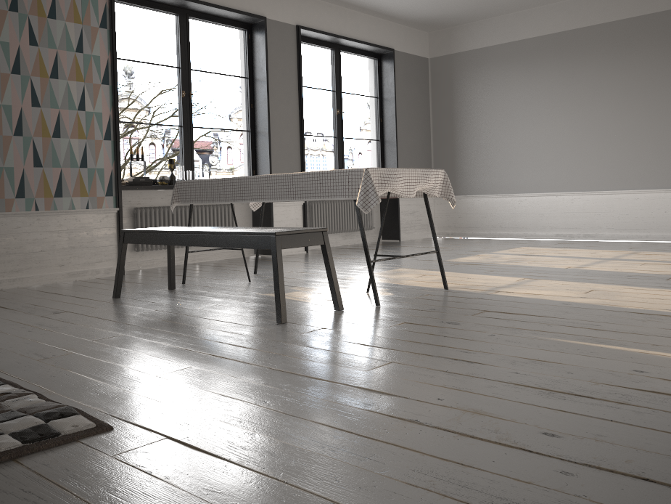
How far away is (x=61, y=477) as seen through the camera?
1530 mm

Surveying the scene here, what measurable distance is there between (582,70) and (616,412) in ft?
22.6

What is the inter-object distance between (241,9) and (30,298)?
12.4 ft

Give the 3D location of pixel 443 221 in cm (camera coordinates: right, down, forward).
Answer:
(157, -45, 930)

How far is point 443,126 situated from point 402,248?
245 centimetres

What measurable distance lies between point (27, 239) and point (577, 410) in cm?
462

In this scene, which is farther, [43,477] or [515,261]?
[515,261]

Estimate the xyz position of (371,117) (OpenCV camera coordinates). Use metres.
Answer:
(0.50, -1.90, 8.92)

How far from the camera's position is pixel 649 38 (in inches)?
282

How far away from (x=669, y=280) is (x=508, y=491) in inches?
134

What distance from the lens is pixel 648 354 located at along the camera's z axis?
2.40m

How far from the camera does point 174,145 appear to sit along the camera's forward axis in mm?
41793

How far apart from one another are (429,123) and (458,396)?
7.70 meters

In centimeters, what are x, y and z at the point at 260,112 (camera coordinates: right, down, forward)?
(-83, -154, 701)

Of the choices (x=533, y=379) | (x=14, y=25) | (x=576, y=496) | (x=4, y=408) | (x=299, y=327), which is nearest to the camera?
(x=576, y=496)

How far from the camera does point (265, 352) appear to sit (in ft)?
8.73

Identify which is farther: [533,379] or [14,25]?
[14,25]

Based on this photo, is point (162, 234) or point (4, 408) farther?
point (162, 234)

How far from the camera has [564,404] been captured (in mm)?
1880

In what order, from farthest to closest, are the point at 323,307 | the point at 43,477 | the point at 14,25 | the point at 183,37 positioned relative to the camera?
1. the point at 183,37
2. the point at 14,25
3. the point at 323,307
4. the point at 43,477

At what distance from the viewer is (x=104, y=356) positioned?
2.71 m

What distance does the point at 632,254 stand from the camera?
5.96 m

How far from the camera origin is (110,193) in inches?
224
